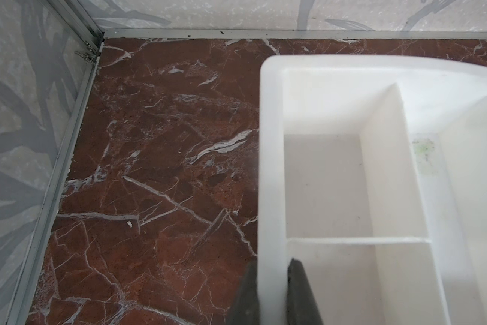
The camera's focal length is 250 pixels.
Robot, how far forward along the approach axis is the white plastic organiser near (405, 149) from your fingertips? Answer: 0.054 m
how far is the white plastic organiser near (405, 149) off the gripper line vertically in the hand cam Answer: up: 0.019 m
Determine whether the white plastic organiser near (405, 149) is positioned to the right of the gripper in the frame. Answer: yep
